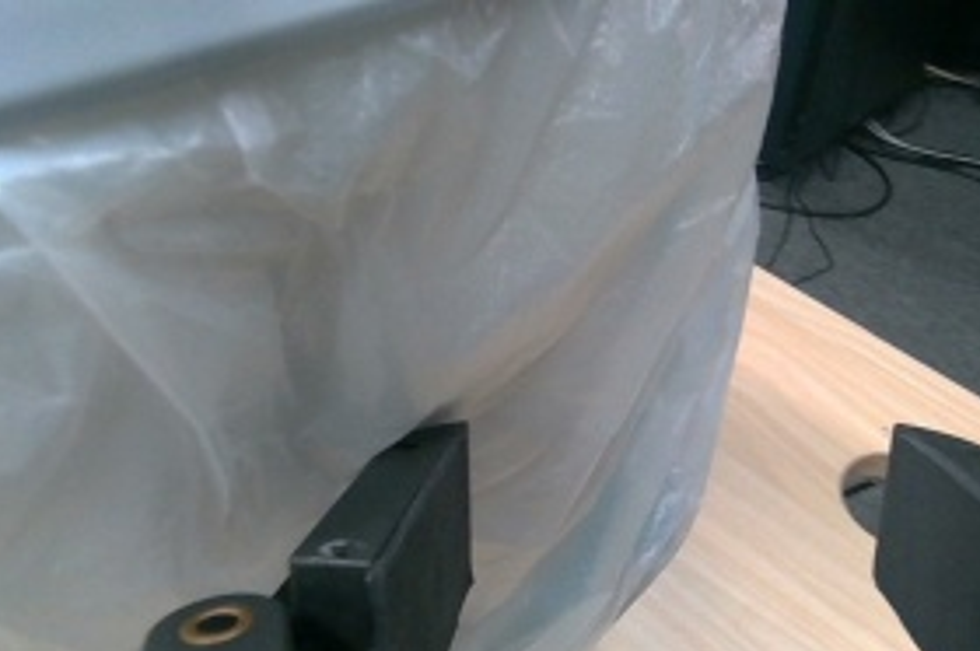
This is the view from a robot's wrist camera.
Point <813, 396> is 0 cm above the tabletop.
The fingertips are 18 cm off the tabletop.
